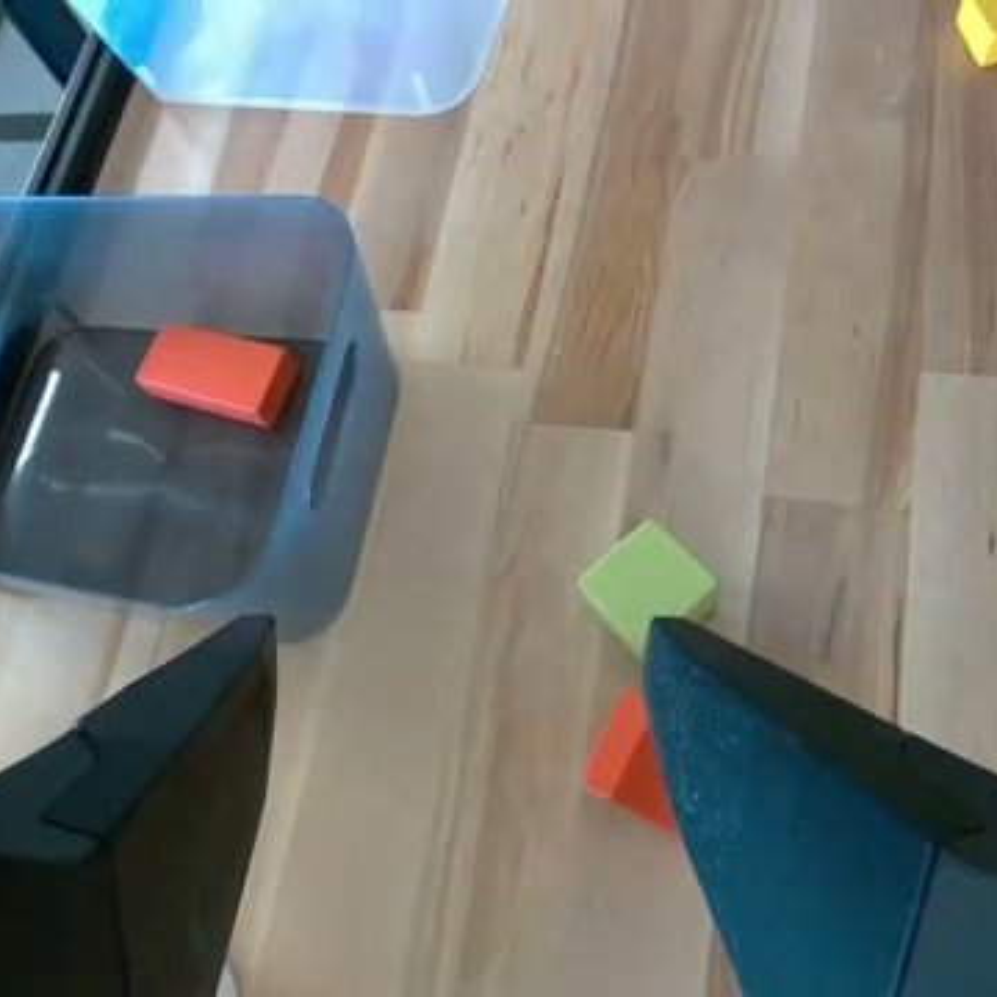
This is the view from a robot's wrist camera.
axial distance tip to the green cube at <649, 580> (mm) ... 149
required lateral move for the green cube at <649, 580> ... right
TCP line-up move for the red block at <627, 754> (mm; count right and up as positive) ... 55, -97
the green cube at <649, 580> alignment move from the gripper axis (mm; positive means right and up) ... 66, -57
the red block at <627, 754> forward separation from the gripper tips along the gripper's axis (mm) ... 118
